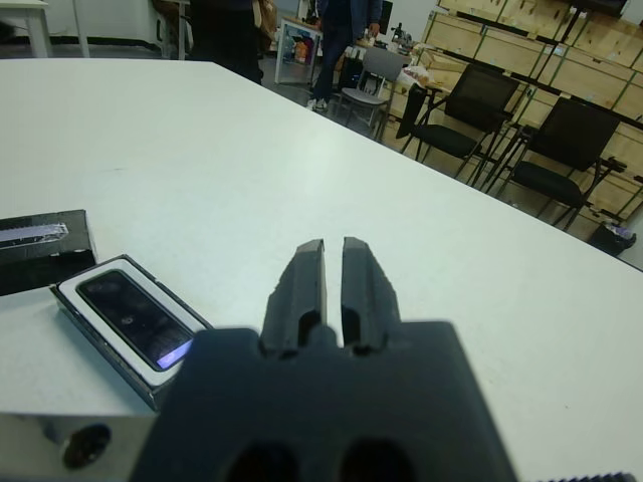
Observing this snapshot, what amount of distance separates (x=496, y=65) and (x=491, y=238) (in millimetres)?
2302

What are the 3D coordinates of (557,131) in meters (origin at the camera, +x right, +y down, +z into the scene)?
(1.362, -0.767, 1.785)

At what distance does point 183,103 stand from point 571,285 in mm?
670

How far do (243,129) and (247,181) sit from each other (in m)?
0.180

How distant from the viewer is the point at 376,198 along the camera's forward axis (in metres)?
0.434

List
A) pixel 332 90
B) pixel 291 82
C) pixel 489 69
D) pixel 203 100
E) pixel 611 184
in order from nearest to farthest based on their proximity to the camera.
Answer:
pixel 203 100 → pixel 611 184 → pixel 489 69 → pixel 332 90 → pixel 291 82

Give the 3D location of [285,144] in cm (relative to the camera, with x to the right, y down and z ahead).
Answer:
(-7.8, -19.3, 50.6)

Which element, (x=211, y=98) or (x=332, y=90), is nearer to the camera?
(x=211, y=98)

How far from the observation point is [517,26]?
1.909 metres

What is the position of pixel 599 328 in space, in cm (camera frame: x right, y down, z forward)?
(29.6, 7.9, 32.5)

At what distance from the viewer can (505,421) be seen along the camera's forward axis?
214mm

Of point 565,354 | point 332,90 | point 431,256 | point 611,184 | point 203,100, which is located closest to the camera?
point 565,354

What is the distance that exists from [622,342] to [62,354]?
0.497 meters

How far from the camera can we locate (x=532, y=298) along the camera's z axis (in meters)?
0.337

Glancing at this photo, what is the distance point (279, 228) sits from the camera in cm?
32.4

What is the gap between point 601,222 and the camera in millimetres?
1865

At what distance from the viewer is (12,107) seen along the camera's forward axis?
385 mm

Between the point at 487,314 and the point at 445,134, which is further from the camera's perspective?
the point at 445,134

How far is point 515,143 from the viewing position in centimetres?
198.1

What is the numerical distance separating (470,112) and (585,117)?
0.647 m

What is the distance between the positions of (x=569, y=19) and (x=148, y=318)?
2.622 m

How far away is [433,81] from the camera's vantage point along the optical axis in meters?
2.293

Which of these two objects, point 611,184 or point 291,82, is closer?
point 611,184
